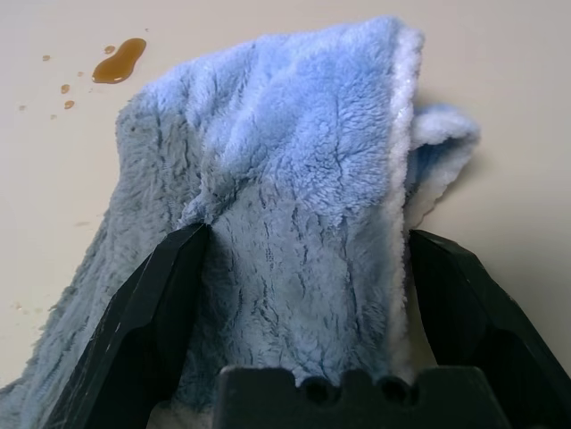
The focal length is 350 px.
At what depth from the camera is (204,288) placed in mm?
109

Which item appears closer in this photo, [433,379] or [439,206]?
[433,379]

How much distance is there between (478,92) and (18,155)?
225 millimetres

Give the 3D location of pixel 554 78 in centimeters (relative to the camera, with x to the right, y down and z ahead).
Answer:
(10.3, -5.1, 13.1)

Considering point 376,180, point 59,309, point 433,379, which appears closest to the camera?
point 433,379

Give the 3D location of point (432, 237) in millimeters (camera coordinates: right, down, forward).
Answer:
(47, 7, 108)

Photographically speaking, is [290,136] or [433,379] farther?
[290,136]

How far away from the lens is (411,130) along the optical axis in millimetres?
98

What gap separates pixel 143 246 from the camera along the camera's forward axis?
0.388 feet

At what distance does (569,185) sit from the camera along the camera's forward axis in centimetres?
11.3

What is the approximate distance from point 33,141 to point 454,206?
209 millimetres

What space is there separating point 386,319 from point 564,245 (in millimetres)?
62

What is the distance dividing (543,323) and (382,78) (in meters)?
0.08

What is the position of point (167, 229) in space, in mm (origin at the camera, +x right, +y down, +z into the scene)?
(-38, 5, 118)

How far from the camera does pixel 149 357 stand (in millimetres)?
77

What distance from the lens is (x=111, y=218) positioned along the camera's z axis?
12.6 centimetres

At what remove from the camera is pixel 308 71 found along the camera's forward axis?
10.5 cm

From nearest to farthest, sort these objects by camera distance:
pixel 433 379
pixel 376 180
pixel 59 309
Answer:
1. pixel 433 379
2. pixel 376 180
3. pixel 59 309

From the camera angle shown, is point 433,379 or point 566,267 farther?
point 566,267

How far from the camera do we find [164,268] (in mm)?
87

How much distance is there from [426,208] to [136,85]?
0.16 meters

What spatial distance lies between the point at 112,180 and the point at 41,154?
2.14 inches

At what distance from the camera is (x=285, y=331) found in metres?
0.10
